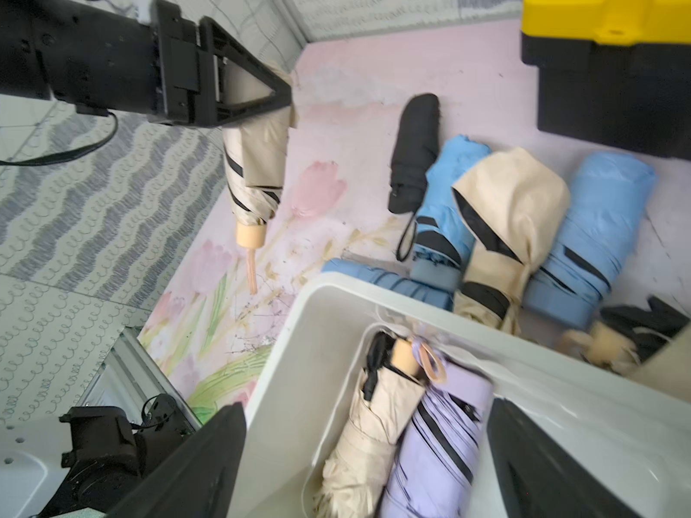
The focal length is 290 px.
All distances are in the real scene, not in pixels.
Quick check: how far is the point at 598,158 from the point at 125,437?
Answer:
Best guess: 57.4 centimetres.
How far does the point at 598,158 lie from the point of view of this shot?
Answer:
Close to 25.8 centimetres.
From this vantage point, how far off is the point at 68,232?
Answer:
It's roughly 51.2 centimetres from the lens.
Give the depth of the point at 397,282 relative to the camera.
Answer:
Roughly 32.3 centimetres from the viewpoint.
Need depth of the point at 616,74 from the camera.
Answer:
About 22.4 centimetres.
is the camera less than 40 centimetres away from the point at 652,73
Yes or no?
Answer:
Yes
